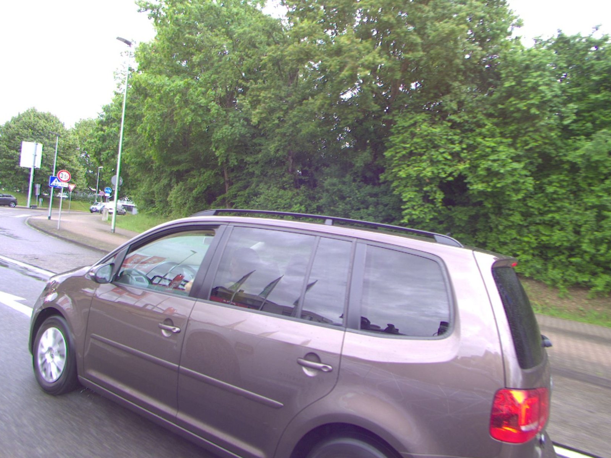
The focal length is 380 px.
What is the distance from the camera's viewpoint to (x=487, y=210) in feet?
43.5

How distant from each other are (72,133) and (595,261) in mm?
75545

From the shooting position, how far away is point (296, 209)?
19.0 metres

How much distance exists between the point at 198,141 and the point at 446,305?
25.8m

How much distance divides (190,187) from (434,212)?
57.9ft

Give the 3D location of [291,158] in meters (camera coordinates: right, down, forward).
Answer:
(-0.76, -3.77, 21.02)

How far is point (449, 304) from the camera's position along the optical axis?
2889mm

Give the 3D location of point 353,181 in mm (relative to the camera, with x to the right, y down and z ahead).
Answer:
(2137, -2060, 16837)

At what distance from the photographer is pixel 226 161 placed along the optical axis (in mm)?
23582

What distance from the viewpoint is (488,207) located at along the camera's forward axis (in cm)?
1326

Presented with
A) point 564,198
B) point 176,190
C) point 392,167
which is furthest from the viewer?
point 176,190

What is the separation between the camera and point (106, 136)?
37.4 m

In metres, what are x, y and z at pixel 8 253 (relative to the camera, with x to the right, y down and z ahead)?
(-8.24, 0.65, 10.68)

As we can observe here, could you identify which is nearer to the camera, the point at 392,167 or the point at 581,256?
the point at 581,256

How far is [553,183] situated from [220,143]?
49.1 feet

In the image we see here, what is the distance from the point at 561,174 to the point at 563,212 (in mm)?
1274

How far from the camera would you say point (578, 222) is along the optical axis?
11.8 metres

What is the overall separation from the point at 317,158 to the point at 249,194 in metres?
4.66

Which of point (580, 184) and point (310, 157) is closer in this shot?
point (580, 184)

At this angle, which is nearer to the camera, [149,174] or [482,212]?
[482,212]

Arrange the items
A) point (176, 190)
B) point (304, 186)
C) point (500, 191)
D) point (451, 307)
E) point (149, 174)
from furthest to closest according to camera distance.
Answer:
1. point (149, 174)
2. point (176, 190)
3. point (304, 186)
4. point (500, 191)
5. point (451, 307)

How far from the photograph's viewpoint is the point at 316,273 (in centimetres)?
316

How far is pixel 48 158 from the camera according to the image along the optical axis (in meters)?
59.7
